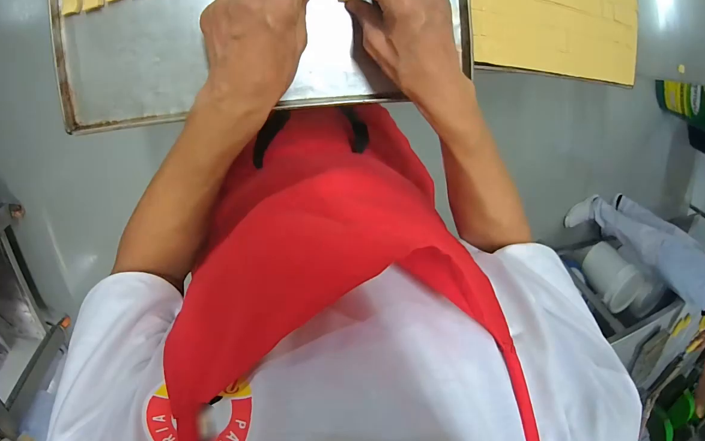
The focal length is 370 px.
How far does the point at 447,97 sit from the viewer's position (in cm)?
29.4

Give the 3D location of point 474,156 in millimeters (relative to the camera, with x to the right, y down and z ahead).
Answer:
(116, -57, 330)

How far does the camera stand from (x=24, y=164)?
1.112 metres

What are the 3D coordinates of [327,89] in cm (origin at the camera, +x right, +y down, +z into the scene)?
(-2.3, -13.1, 35.6)

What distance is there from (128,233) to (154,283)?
0.250 feet

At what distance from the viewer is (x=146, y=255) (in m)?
0.314

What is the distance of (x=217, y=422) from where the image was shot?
0.563 feet

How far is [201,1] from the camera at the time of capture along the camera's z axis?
0.283 metres

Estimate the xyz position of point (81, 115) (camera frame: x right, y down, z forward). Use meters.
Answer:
(-0.292, -0.111, 0.311)

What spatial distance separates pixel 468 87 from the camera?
304 mm

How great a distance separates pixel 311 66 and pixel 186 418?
0.321m

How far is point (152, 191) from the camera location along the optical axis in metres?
0.304

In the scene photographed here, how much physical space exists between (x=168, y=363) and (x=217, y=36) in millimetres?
240

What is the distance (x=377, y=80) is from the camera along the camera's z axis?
0.360m

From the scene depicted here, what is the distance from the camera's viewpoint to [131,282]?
26.3 centimetres

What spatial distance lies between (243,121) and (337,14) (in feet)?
0.491
